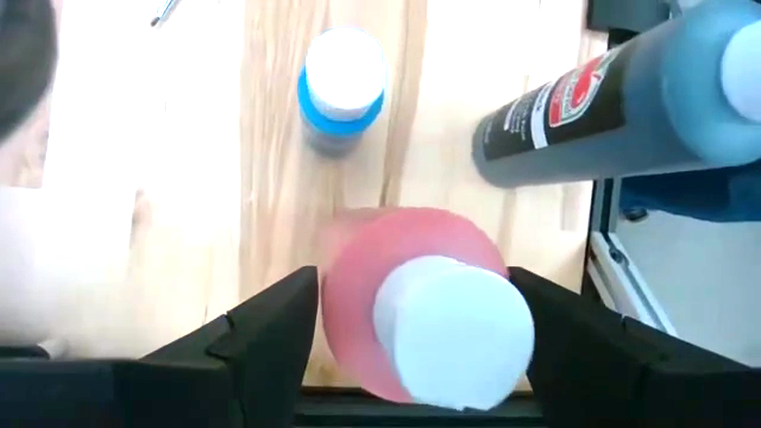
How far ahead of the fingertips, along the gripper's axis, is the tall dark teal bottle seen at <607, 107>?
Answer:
3.8cm or so.
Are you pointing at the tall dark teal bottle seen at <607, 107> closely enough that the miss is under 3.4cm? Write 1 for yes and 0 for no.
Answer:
0
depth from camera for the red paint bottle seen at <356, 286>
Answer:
Close to 9.0cm.
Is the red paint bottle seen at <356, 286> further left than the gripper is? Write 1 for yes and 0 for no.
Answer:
1
